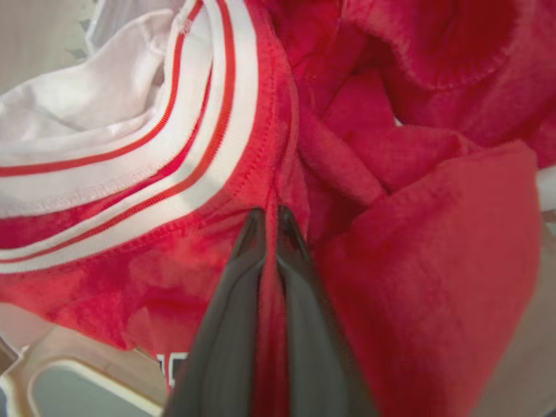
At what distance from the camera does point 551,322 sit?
0.346 ft

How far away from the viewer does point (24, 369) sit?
10.2 centimetres

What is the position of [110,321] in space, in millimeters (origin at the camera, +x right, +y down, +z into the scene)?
(-74, 50, 121)

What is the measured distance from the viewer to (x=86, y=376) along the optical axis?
11.3cm

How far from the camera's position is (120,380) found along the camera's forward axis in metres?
0.12

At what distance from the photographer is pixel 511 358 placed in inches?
4.33

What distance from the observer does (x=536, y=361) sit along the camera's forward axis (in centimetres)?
10.5

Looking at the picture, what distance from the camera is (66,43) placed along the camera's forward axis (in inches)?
4.21

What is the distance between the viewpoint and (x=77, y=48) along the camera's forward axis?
113mm

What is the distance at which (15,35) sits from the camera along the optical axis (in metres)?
0.09

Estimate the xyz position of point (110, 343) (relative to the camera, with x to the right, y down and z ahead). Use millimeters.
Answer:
(-75, 61, 123)

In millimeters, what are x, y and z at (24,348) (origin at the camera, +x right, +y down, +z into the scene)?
(-103, 57, 106)
